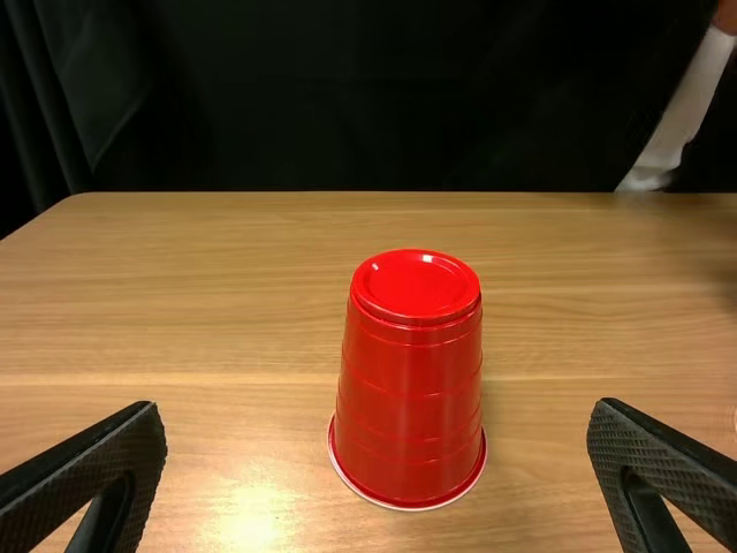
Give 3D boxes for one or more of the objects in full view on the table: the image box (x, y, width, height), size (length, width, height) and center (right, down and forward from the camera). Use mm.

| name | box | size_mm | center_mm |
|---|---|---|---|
| red plastic cup | [328, 250, 159, 260] | [73, 72, 112] | [22, 58, 233] |

